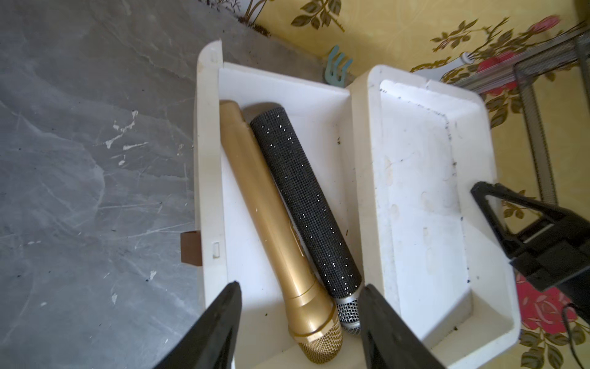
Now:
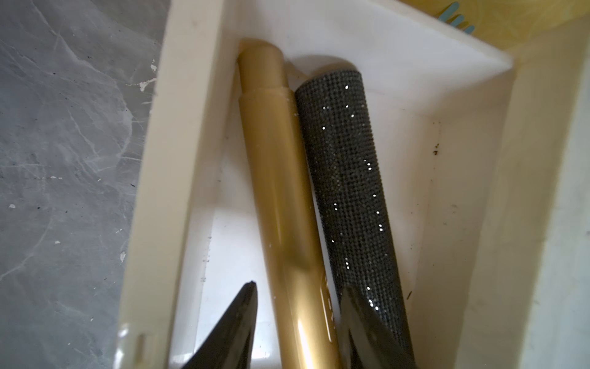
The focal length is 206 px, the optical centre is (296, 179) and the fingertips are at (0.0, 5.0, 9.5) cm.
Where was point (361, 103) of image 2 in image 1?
[287, 123]
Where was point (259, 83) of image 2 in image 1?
[229, 122]
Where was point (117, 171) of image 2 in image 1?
[96, 222]
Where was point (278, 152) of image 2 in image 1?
[249, 161]
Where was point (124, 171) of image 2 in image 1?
[103, 219]
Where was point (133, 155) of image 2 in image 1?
[110, 204]
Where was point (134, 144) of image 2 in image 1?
[108, 194]
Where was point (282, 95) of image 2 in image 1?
[244, 126]
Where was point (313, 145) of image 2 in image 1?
[267, 150]
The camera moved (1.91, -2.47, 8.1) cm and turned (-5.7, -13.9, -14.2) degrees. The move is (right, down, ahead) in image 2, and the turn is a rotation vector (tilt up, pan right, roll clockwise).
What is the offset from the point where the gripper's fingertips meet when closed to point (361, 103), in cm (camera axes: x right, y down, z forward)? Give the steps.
In image 1: (287, 123)
Lens distortion: small
With the camera's turn undone = (287, 123) rotated by (5.7, 13.9, 14.2) degrees = (355, 104)
Parallax in x = 355 − 361 = -6 px, too small to triangulate
Depth ≈ 11.1 cm
Right of the camera ≈ 3.5 cm
Down from the camera ≈ -3.8 cm
Offset = (right, down, depth) − fingertips = (3.5, -3.8, 11.1) − (0.0, 5.0, 9.5) = (3.5, -8.8, 1.6) cm
Between the fingers? no
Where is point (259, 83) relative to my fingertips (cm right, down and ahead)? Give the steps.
In image 1: (229, 122)
Lens distortion: small
With the camera's turn undone = (229, 122) rotated by (5.7, 13.9, 14.2) degrees = (298, 93)
Parallax in x = 298 − 259 = 39 px
Pixels from centre = 298 − 296 = 2 px
Depth = (focal length × move right − pixels from centre × move ahead) ÷ parallax = (206 × 1.91 − 2 × 8.1) ÷ 39 = (393.46 − 16.2) ÷ 39 = 377.26 ÷ 39 = 9.7 cm
Right of the camera ≈ -1.8 cm
Down from the camera ≈ -4.2 cm
Offset = (right, down, depth) − fingertips = (-1.8, -4.2, 9.7) − (0.0, 5.0, 9.5) = (-1.8, -9.2, 0.2) cm
Between the fingers? no
